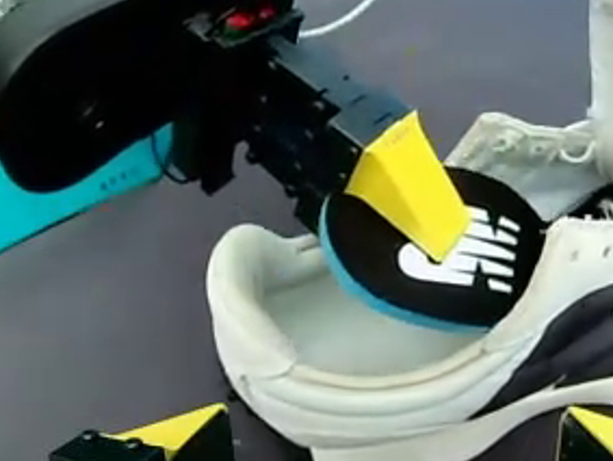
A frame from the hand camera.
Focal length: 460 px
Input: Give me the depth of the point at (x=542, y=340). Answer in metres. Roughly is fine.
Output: 0.12 m from the camera.
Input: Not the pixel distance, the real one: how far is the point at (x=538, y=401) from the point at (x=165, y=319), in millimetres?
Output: approx 241 mm
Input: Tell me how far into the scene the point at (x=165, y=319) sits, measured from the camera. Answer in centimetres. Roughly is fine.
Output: 30 cm or so.
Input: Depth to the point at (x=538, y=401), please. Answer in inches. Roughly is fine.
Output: It's 6 in away.
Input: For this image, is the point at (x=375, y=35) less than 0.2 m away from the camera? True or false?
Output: False.
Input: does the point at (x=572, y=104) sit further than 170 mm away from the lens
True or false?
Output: True.
